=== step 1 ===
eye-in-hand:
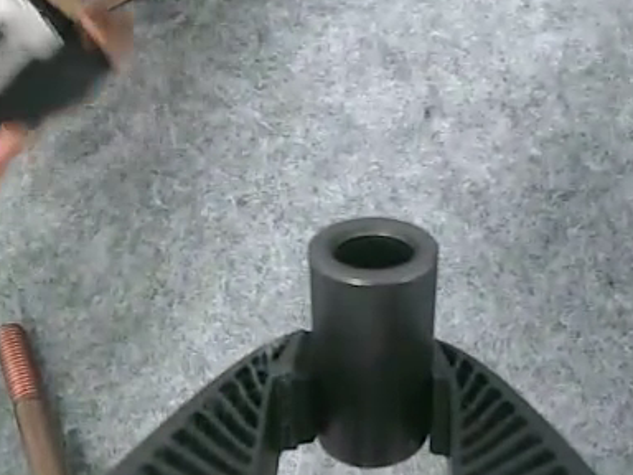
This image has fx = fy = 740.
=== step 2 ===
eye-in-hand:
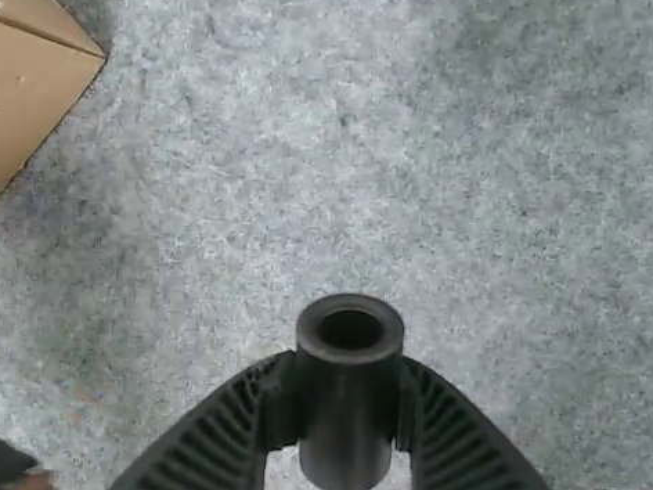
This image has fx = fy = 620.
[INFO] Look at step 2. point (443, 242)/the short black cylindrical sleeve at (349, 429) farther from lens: point (443, 242)
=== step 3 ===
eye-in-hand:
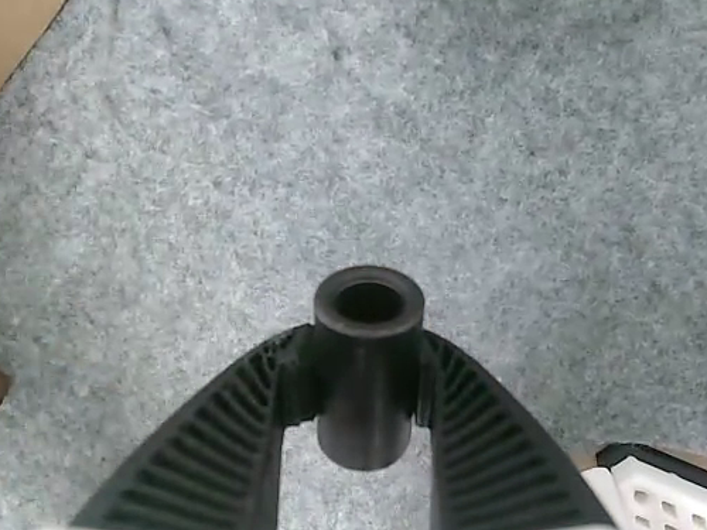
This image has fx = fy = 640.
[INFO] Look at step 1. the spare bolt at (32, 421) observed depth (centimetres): 25.1
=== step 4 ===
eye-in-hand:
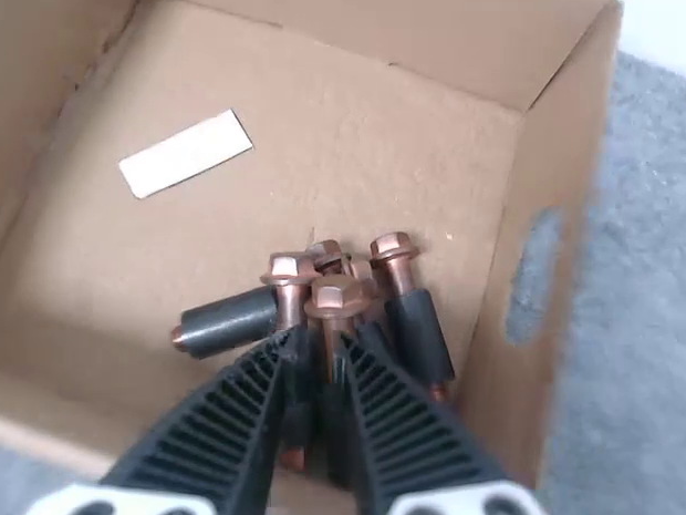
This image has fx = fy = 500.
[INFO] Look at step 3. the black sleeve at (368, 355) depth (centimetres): 11.0
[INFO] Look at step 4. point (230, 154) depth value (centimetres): 20.7
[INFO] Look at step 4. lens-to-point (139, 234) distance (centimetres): 19.6
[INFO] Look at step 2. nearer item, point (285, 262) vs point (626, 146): point (626, 146)
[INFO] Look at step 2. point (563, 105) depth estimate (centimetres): 23.6
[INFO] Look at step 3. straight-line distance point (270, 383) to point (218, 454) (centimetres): 1.9
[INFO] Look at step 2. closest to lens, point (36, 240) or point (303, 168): point (303, 168)
